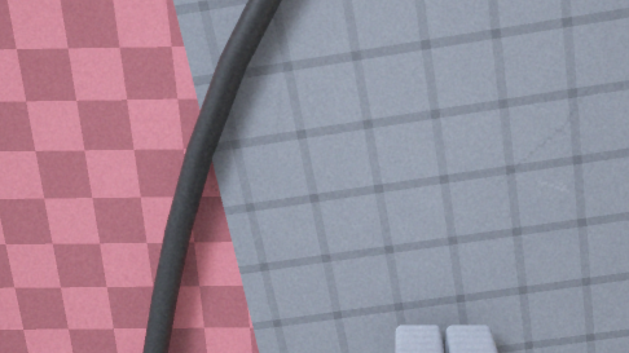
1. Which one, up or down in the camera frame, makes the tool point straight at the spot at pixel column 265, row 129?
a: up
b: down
a
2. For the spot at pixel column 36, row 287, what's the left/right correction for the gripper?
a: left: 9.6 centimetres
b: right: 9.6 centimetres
a
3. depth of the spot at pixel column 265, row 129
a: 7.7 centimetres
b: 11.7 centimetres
b
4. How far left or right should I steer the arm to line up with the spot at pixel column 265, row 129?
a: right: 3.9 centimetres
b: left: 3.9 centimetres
b
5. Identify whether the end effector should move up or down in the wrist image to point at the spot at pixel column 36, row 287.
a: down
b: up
b
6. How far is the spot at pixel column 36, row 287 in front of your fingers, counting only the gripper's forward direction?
0.7 centimetres
